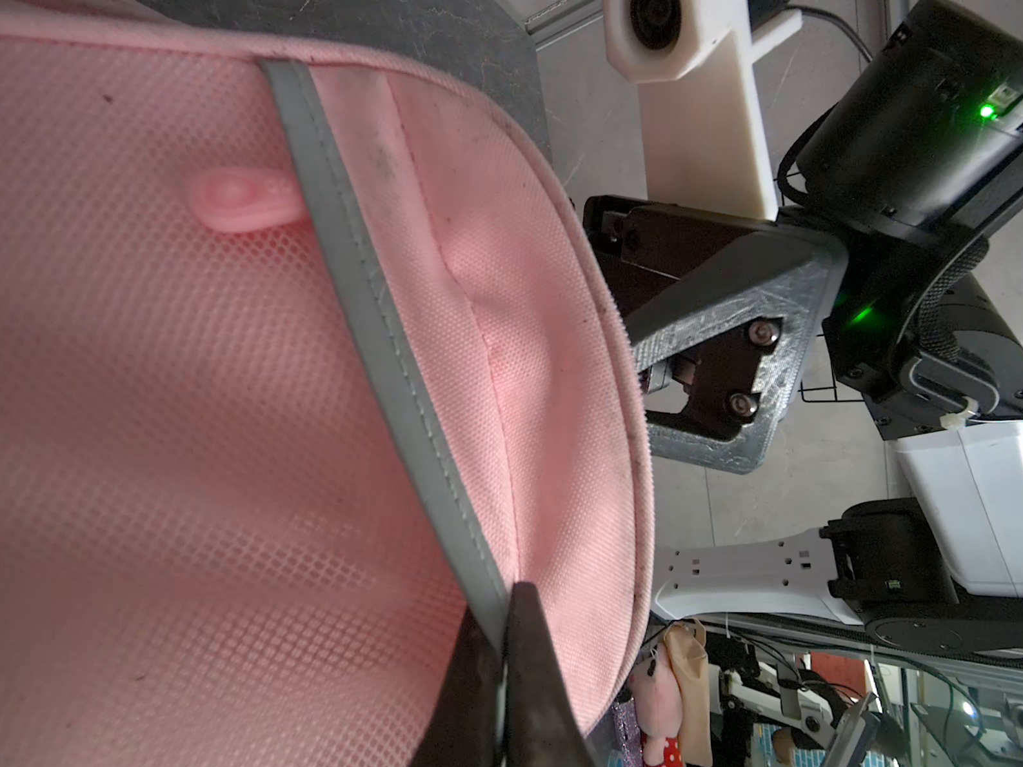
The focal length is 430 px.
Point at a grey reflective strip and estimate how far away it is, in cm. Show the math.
Pixel: (322, 170)
Edges: (276, 60), (500, 651)
Span in the image = sqrt((500 - 276)**2 + (651 - 60)**2) = 632 px
True span ~ 10.9 cm
Depth = focal length * true span / span in the image = 430 * 10.9 / 632 = 7.4 cm
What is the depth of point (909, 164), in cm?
14.9
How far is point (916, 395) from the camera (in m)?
0.188
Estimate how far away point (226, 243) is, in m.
0.080
